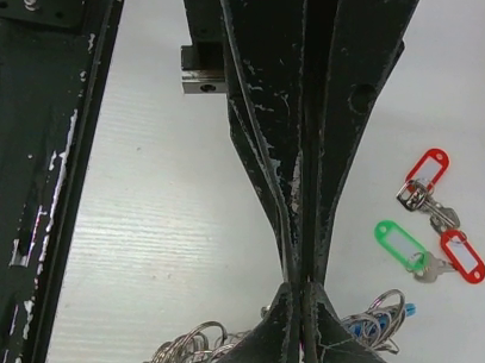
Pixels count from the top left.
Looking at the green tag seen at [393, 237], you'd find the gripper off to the left in this shot.
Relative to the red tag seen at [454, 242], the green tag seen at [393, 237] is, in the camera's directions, 4.9cm left, 0.4cm up and 0.6cm back.
